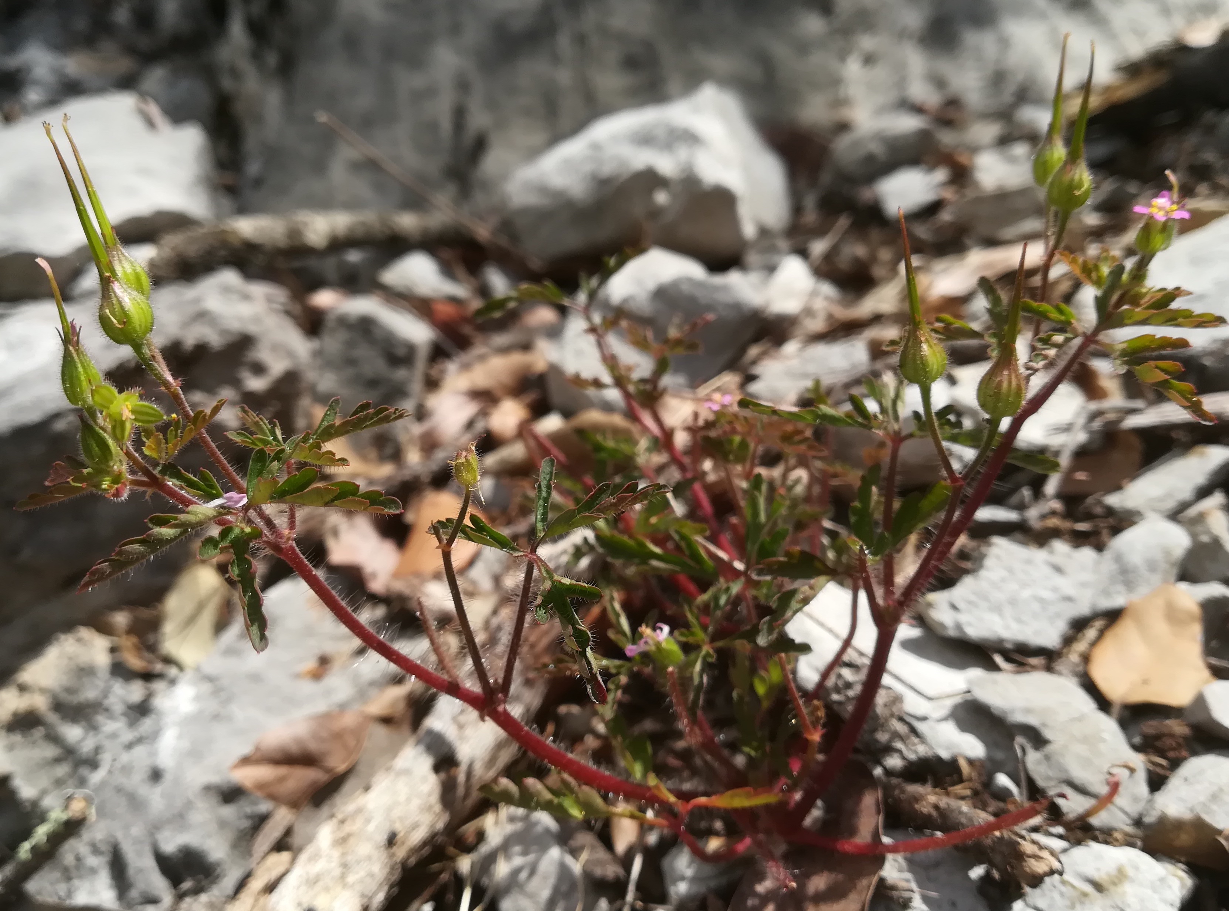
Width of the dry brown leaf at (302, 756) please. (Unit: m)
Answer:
0.013 m wide.
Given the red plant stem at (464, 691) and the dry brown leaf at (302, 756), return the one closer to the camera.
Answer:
The red plant stem is closer to the camera.
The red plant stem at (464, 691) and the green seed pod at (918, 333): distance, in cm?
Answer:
My estimate is 6.9 cm.
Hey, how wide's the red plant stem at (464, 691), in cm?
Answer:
I'd estimate 0.2 cm.
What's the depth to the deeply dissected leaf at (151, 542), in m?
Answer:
0.095 m.
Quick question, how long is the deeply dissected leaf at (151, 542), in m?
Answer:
0.018 m, roughly.
